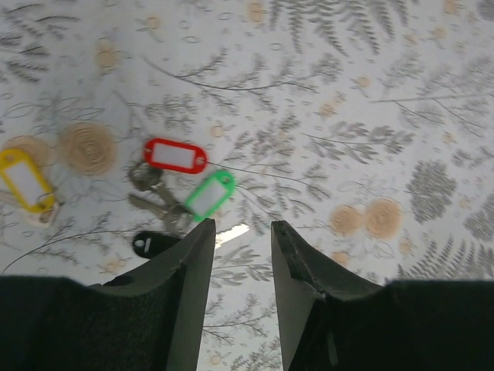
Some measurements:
From the camera's perspective, is 'to the left of the red-tagged key at pixel (x=164, y=154)' a wrong description of where the yellow tag at pixel (x=19, y=171) is?

No

Moving a pointer leftward across the image, is the yellow tag at pixel (x=19, y=171) reached after the green tag at pixel (x=217, y=188)?

Yes

If the image gets a direction arrow showing which way the gripper must move to reach the red-tagged key at pixel (x=164, y=154), does it point left or right?

Left

